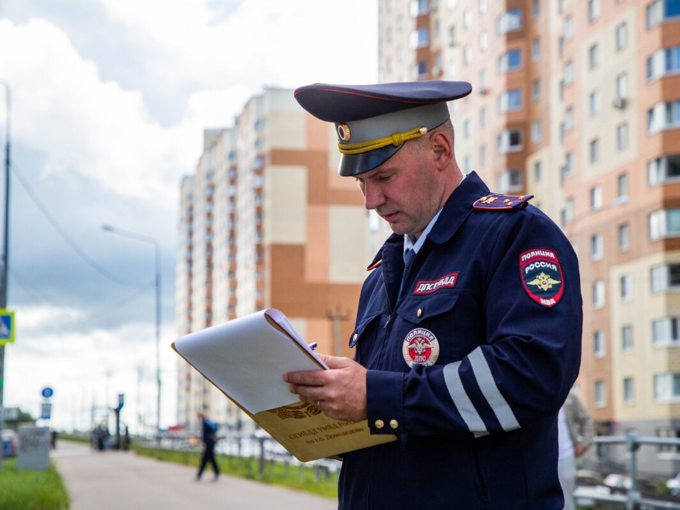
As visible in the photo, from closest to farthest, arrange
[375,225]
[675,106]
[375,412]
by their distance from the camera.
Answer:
[375,412], [675,106], [375,225]

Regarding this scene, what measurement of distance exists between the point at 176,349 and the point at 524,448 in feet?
2.83

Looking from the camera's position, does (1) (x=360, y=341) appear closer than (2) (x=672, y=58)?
Yes

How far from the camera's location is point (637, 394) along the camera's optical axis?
44.8 meters

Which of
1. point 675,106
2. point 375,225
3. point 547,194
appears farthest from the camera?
point 375,225

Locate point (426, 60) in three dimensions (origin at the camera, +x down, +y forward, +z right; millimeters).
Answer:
(-12470, 67689, 5552)

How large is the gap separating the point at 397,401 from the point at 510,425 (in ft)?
0.87

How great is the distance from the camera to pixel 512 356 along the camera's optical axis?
234 centimetres

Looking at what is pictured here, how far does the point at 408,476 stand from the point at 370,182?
29.4 inches

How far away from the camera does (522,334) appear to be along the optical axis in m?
2.36

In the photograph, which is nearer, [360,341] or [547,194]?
[360,341]

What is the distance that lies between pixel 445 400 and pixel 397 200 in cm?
57

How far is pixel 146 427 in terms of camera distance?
62013 mm

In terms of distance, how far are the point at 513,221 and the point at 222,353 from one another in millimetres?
772

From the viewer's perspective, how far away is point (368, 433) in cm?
257

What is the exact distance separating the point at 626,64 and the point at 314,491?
34678 mm

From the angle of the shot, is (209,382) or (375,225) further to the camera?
(375,225)

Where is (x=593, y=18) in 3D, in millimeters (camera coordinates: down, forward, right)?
(-11063, 49426, 11855)

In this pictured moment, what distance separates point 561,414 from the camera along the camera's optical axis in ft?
23.8

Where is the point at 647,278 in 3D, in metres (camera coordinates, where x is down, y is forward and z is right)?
(1.01, 44.35, 12.95)

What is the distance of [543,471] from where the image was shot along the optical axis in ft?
8.05

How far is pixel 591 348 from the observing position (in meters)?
48.5

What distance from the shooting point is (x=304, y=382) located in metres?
2.46
